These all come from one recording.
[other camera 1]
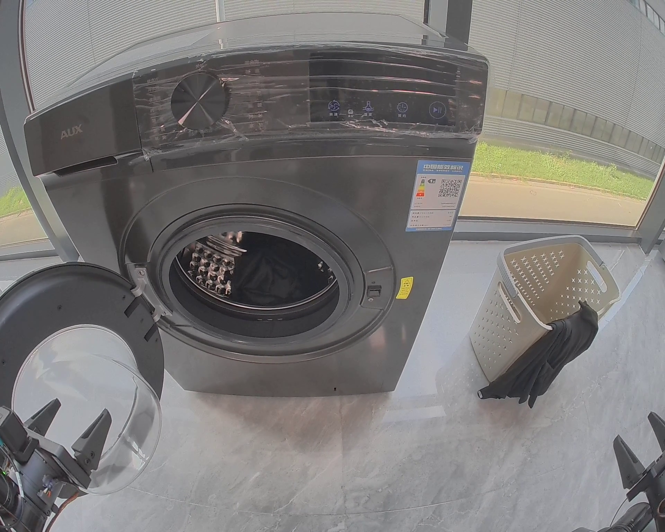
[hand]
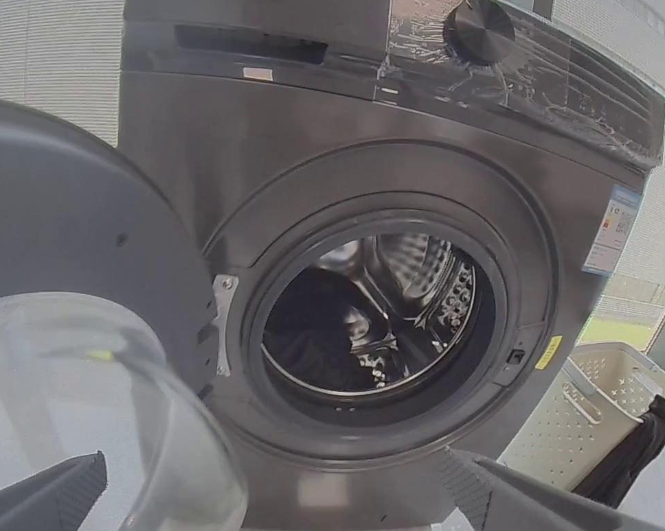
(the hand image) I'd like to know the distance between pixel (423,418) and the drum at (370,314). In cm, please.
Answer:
The direct distance between pixel (423,418) and the drum at (370,314) works out to 30.9 cm.
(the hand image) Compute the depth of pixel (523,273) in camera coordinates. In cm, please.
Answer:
The distance between the lens and pixel (523,273) is 40.6 cm.
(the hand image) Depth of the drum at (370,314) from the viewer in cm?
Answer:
The drum at (370,314) is at a depth of 76.3 cm.
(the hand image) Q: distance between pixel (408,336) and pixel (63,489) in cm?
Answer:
Straight-line distance, pixel (408,336) to pixel (63,489): 71.5 cm.
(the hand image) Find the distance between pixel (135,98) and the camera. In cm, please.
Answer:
The range from the camera to pixel (135,98) is 25.3 cm.
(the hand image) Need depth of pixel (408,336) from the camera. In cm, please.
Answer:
Measured from the camera, pixel (408,336) is 73.5 cm away.
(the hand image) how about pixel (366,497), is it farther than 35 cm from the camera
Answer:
yes
